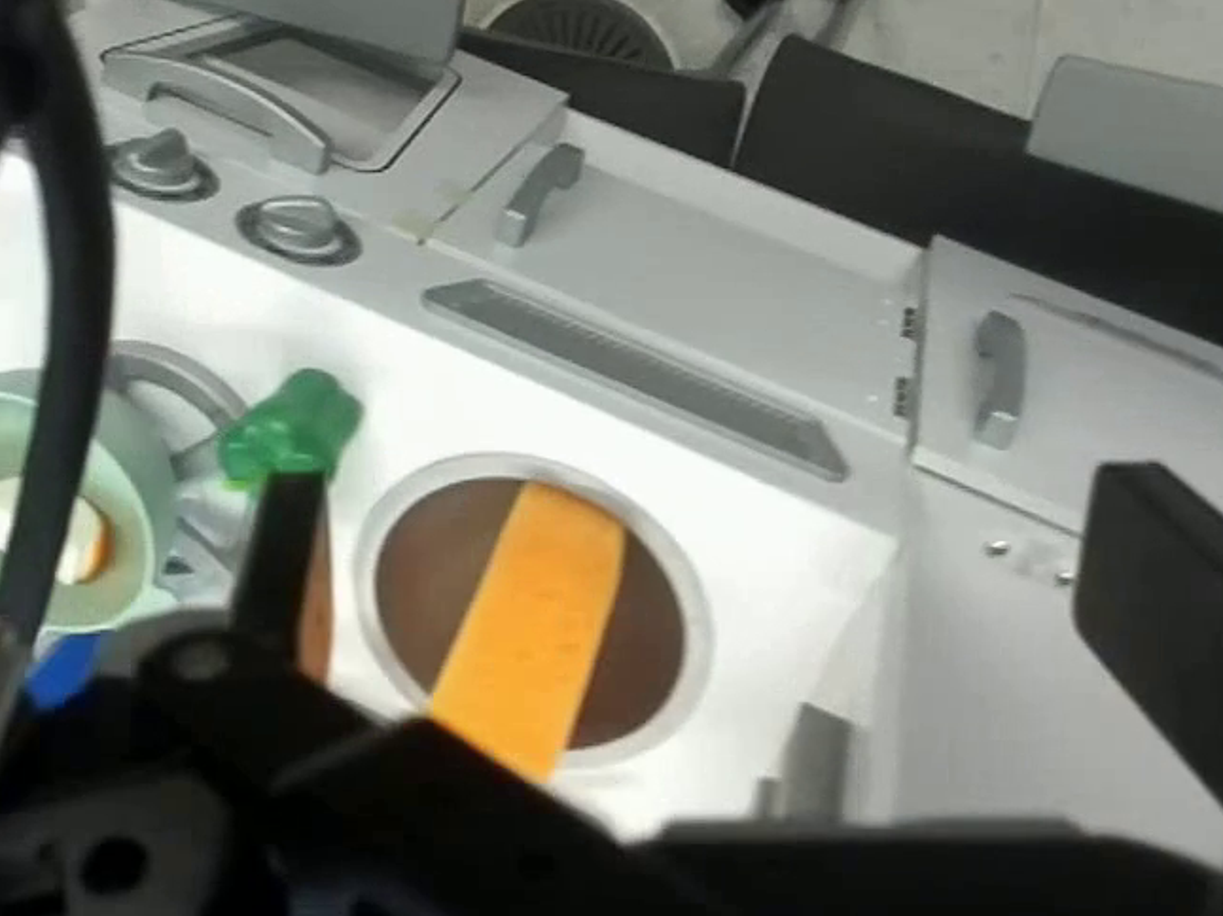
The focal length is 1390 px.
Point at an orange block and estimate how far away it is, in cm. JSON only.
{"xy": [517, 670], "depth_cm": 56.5}
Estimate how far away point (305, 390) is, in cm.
59.2
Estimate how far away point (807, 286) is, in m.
0.76
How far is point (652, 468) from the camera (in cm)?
57.1
